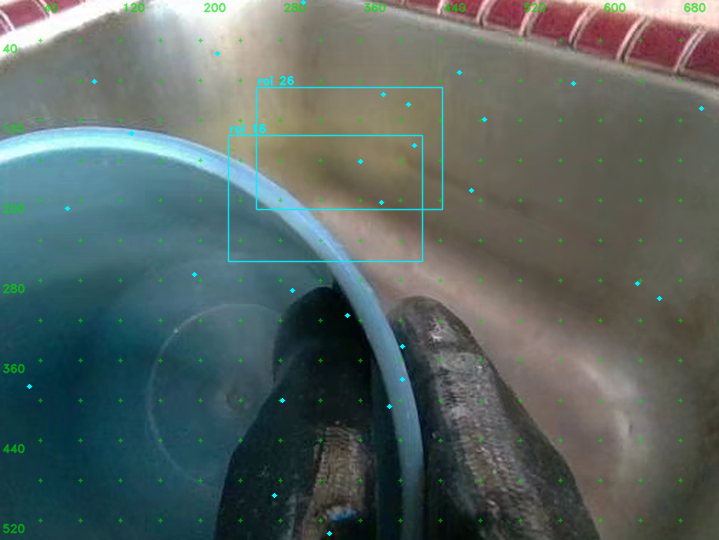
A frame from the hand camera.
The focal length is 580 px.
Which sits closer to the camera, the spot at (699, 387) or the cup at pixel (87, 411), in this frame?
the cup at pixel (87, 411)
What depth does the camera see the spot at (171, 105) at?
31.0 cm
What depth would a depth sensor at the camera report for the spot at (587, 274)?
26.8 cm
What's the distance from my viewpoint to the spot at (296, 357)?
7.2 cm
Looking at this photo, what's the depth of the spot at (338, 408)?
6.3 cm
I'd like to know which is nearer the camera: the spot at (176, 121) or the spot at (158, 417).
the spot at (158, 417)
